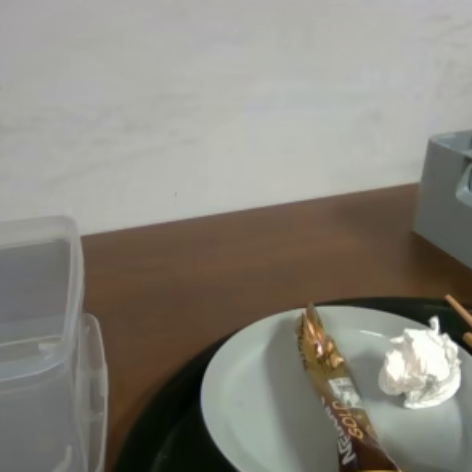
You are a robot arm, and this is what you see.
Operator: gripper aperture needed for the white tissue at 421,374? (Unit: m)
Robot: 0.056 metres
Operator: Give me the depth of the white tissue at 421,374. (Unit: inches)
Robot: 12.9 inches
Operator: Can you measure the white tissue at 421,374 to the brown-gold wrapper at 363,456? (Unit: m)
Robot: 0.080 metres
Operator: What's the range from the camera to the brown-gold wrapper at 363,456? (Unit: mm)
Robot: 275 millimetres
